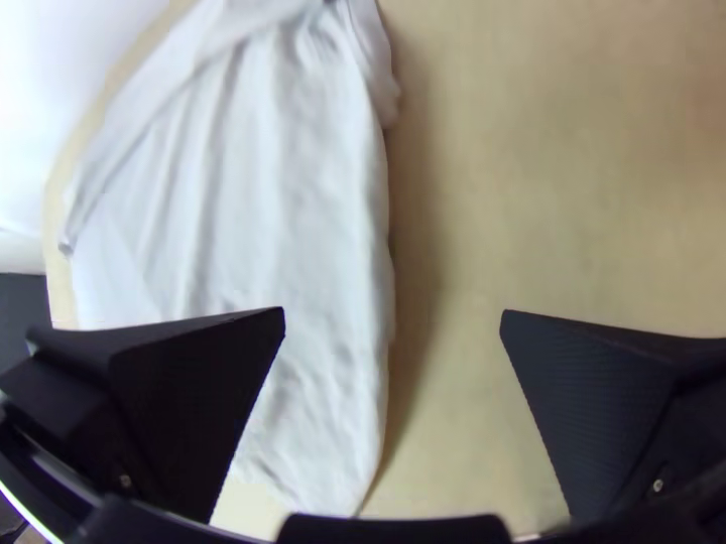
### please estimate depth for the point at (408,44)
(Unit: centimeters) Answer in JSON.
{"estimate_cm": 18.9}

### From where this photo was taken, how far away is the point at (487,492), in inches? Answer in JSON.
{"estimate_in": 7.2}

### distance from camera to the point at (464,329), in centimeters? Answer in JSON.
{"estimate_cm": 18.7}

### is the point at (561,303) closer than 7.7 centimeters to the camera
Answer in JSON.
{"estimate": false}

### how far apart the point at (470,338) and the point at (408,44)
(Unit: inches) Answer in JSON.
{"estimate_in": 7.4}

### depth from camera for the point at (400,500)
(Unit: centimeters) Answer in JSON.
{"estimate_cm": 20.8}

